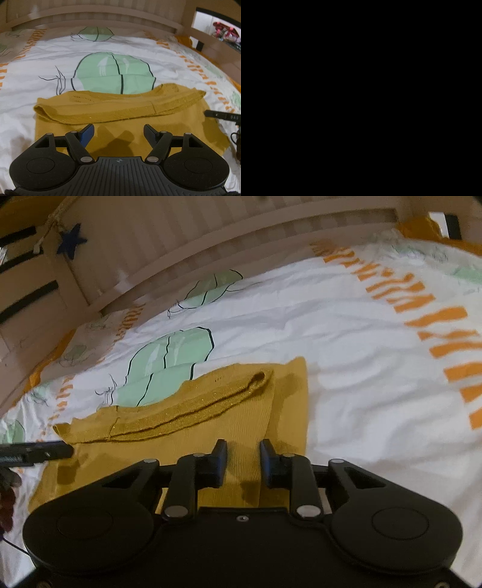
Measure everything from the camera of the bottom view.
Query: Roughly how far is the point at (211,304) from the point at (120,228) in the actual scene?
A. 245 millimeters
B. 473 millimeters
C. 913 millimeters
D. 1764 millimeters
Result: C. 913 millimeters
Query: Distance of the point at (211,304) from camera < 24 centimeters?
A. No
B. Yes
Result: A. No
